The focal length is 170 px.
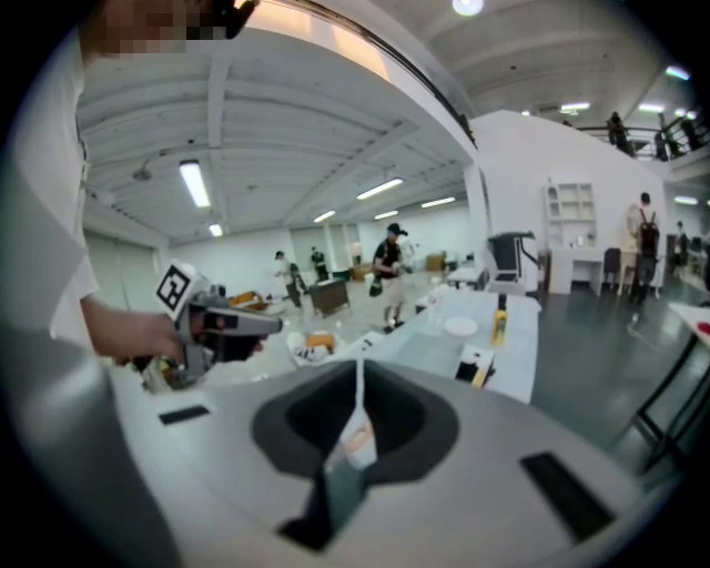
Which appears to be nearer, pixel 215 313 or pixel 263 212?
pixel 215 313

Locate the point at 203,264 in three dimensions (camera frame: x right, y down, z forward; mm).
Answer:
(-4899, -478, 4116)

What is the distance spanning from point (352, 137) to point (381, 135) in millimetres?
390

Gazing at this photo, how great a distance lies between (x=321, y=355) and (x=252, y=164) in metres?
2.669

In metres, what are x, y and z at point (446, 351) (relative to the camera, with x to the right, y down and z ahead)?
(0.240, 0.196, 0.407)

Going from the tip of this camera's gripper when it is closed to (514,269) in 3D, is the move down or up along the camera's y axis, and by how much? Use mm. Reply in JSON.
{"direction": "up", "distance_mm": 199}

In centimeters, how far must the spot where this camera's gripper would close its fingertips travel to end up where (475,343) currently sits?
68.6

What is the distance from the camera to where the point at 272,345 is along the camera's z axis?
2.774m

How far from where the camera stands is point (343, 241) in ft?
21.329

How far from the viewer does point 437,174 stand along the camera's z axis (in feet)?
10.163

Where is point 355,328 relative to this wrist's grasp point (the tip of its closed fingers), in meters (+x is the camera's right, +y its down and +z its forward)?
(-0.060, 0.866, 2.925)

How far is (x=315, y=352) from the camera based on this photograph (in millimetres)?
1713

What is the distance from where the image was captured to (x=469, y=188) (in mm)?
2356

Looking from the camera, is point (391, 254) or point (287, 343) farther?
point (391, 254)

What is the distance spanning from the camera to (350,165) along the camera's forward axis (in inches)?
92.60

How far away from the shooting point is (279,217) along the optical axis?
491.4cm

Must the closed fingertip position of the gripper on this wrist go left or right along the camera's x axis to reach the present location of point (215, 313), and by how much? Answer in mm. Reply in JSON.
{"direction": "left", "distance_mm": 178}

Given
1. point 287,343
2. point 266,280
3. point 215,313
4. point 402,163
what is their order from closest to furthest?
1. point 215,313
2. point 287,343
3. point 402,163
4. point 266,280

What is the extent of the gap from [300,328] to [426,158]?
4217 millimetres

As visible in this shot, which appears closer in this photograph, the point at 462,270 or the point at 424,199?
the point at 462,270

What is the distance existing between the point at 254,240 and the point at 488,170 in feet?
21.908

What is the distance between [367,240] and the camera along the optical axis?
6.142 metres

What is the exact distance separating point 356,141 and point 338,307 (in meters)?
3.506

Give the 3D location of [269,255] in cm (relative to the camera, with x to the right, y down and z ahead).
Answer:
(-309.3, -82.7, 528.3)

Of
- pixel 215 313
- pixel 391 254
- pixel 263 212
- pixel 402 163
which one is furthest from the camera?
pixel 263 212

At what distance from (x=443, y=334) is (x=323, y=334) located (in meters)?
1.881

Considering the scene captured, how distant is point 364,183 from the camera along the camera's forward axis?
3.548 meters
